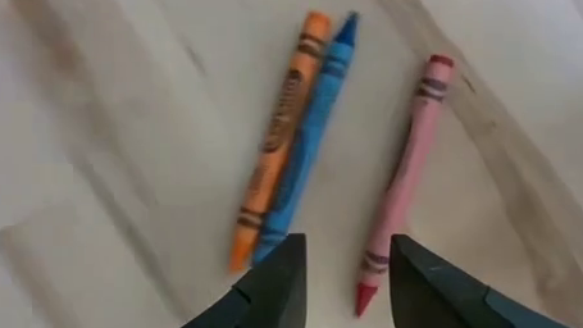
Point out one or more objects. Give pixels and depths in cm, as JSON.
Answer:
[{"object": "blue crayon", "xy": [309, 136], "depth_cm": 13.9}, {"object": "red crayon", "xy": [404, 180], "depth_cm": 13.9}, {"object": "orange crayon", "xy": [281, 132], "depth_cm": 14.1}]

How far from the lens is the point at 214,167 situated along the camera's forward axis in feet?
0.488

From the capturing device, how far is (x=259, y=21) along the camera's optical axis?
0.483 ft

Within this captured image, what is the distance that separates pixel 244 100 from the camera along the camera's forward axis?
0.484ft

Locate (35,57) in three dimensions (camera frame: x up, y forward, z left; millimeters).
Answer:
(38, 154, 90)

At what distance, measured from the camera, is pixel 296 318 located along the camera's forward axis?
0.078 metres

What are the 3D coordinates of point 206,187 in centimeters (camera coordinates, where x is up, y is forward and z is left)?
(-0.8, 14.9, 3.0)

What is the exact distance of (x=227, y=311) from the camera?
0.216 ft

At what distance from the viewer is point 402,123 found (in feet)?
0.470

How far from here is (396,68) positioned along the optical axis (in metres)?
0.143

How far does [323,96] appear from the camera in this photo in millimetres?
139

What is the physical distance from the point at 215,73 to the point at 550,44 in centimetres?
11.6

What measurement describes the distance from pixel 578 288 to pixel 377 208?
0.253ft

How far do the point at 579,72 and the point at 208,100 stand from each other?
0.422 feet
